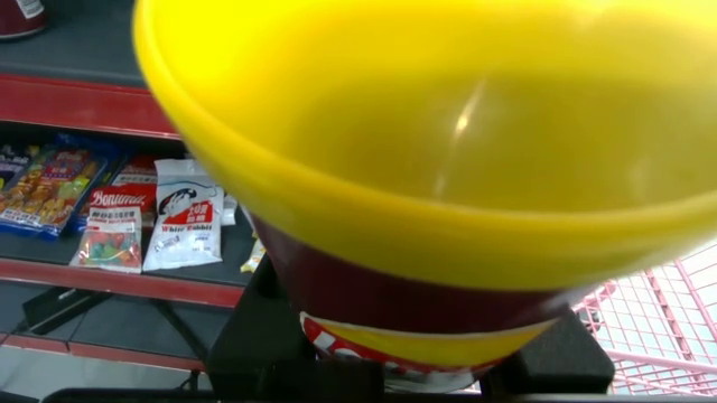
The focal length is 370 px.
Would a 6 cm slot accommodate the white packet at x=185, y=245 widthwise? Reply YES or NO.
NO
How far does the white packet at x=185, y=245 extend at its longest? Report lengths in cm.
about 20.7 cm
